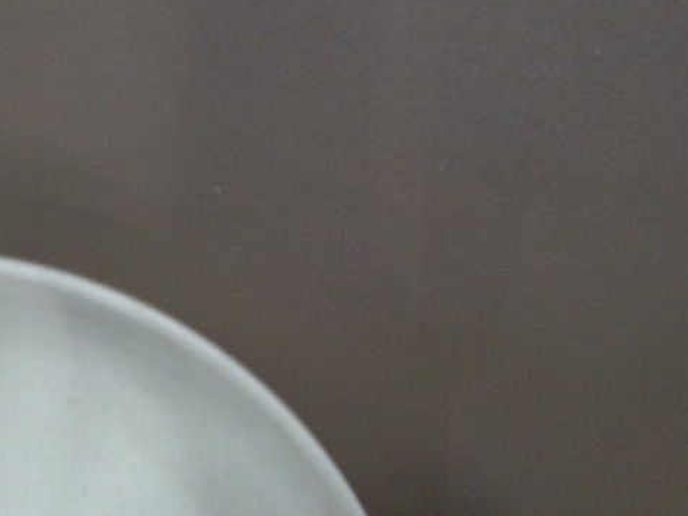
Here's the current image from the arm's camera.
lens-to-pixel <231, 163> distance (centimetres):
15.1
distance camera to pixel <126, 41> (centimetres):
15.0
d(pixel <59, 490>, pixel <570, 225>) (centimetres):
13.0
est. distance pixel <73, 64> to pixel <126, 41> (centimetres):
1.3
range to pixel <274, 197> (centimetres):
15.1
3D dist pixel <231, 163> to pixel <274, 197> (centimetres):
1.2
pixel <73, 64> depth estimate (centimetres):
15.1
